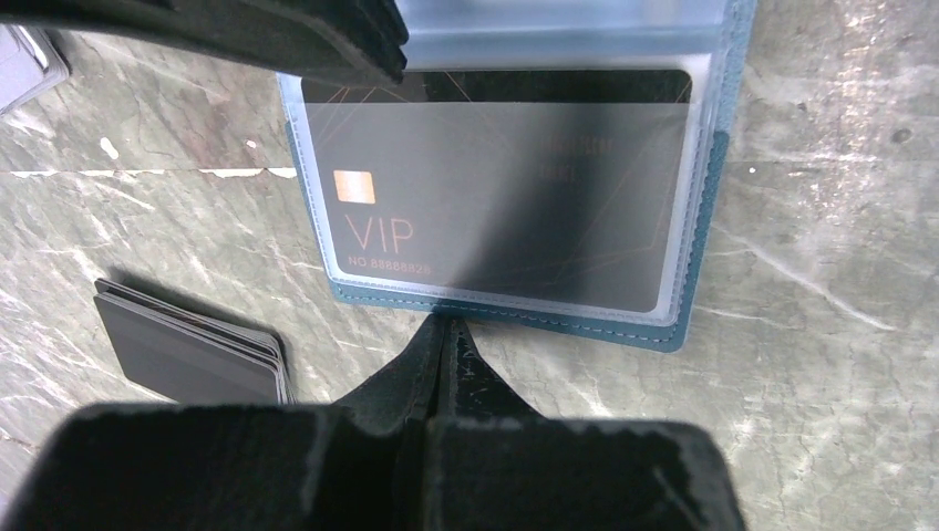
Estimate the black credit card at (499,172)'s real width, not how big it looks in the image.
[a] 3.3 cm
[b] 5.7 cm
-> b
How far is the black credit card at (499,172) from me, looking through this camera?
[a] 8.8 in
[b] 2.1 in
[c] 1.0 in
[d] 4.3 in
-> d
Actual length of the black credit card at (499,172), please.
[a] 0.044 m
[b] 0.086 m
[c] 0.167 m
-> b
